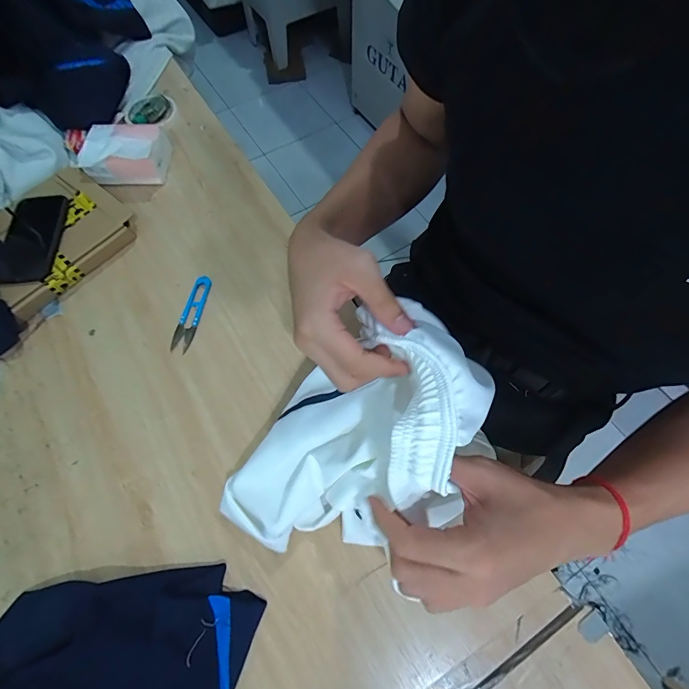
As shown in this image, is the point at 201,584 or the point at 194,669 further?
the point at 201,584

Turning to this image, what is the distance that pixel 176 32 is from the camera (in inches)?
33.35

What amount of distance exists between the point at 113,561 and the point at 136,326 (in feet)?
0.991

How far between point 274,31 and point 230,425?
2.146 metres

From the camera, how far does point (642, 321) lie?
13.17 inches

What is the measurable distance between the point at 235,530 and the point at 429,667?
9.63 inches

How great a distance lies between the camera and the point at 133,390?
20.10 inches

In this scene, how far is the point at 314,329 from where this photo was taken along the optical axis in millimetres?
300

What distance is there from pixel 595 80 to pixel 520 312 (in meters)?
0.209

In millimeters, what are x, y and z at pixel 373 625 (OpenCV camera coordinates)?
(30, 297, 399)

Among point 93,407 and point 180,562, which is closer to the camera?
point 180,562

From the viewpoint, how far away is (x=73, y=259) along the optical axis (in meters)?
0.558

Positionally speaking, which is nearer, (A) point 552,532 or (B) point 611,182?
(A) point 552,532

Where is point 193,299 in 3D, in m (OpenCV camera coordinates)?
(-0.222, -0.067, 0.556)

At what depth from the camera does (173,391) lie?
51.0 cm

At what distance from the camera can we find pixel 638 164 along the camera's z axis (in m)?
0.335

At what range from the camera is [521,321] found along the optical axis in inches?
15.17

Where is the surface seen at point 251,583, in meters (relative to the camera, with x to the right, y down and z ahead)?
(-0.101, 0.259, 0.409)

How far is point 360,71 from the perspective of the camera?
5.512 feet

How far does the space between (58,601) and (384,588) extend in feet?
1.103

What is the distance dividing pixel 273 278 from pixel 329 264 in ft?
0.966

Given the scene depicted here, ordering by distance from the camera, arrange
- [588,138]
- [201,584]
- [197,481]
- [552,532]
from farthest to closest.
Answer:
[197,481] > [201,584] > [588,138] > [552,532]

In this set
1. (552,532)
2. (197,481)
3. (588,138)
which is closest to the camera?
(552,532)
